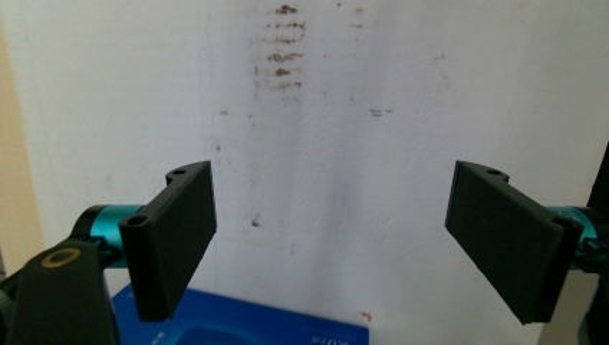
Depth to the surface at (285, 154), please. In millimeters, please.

Roughly 264 millimeters.

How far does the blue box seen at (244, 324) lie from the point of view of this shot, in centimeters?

Roughly 28.3 centimeters.

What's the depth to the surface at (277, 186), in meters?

Roughly 0.273 meters.

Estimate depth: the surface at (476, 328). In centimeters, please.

Roughly 27.5 centimeters.

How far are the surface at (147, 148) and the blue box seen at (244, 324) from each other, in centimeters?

Roughly 18.4 centimeters.

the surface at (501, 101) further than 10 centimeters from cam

Yes.

